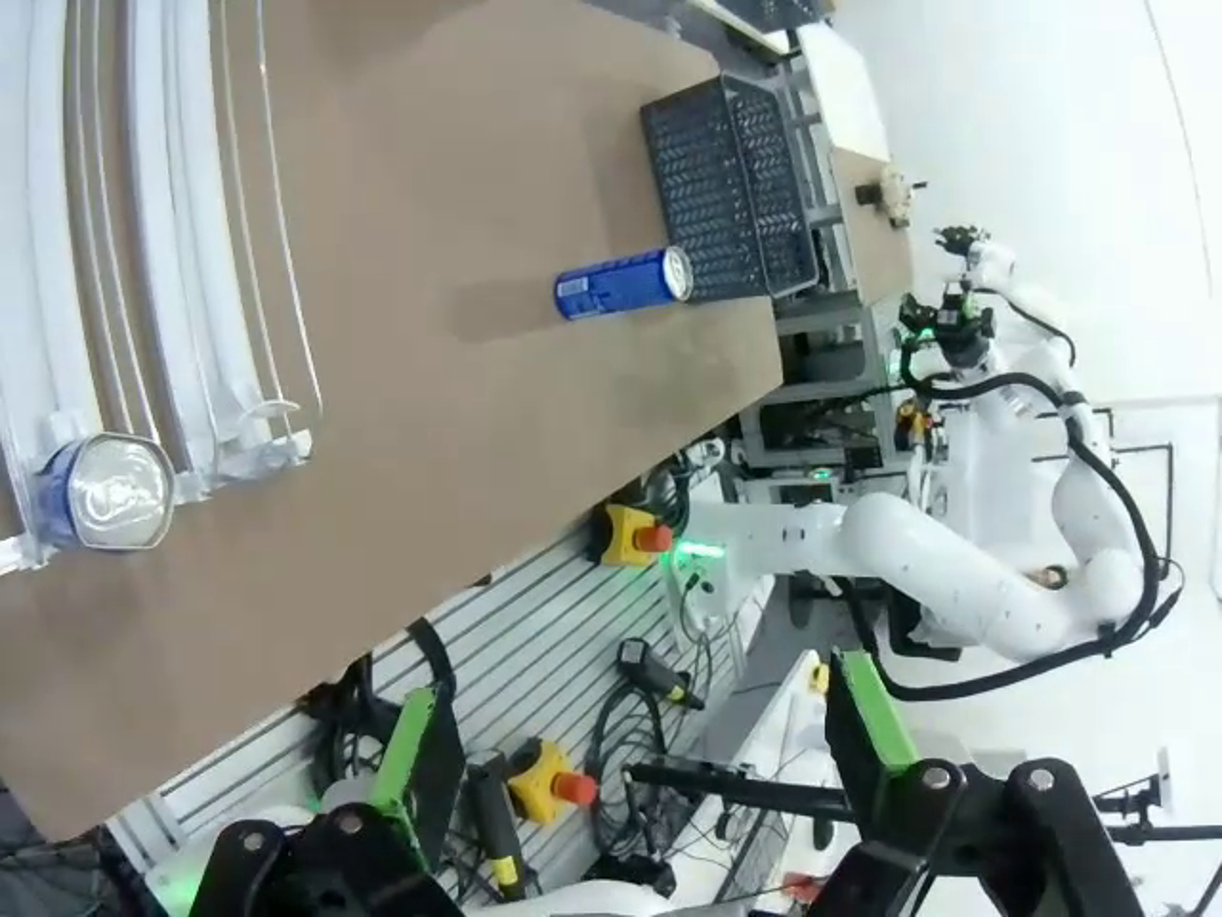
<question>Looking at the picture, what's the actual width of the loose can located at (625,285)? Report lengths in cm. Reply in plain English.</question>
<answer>Edge to edge, the loose can located at (625,285) spans 5.1 centimeters.</answer>
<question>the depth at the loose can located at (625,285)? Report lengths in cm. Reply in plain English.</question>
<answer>The picture puts the loose can located at (625,285) at a depth of 63.7 centimeters.</answer>
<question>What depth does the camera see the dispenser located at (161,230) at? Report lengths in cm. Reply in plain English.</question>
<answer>The distance from the camera to the dispenser located at (161,230) comes out to 34.5 centimeters.</answer>
